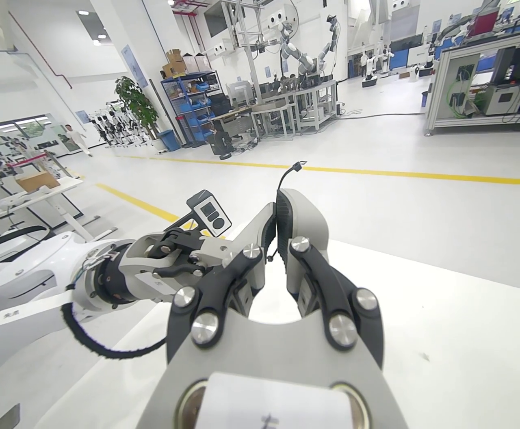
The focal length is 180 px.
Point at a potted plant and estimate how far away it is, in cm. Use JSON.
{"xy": [128, 91], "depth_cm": 421.1}
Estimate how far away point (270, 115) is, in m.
3.968
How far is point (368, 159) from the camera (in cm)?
226.6
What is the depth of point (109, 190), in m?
3.265
